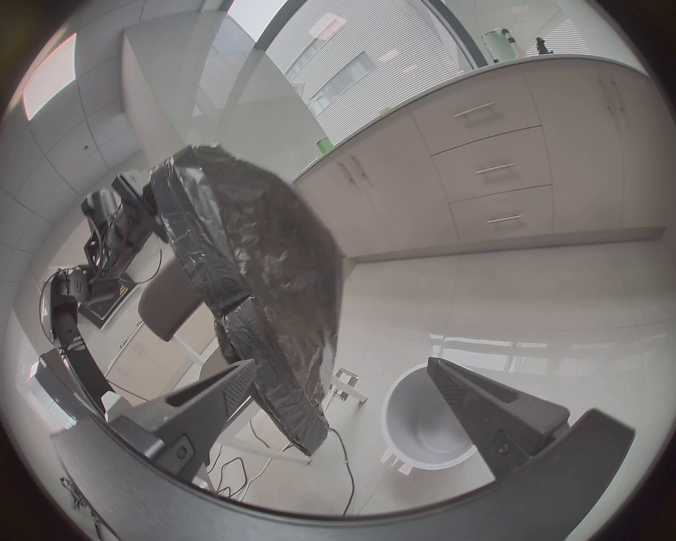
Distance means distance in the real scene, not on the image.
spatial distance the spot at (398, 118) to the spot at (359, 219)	23.1 inches
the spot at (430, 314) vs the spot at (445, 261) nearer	the spot at (430, 314)
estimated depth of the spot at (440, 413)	16.1 inches
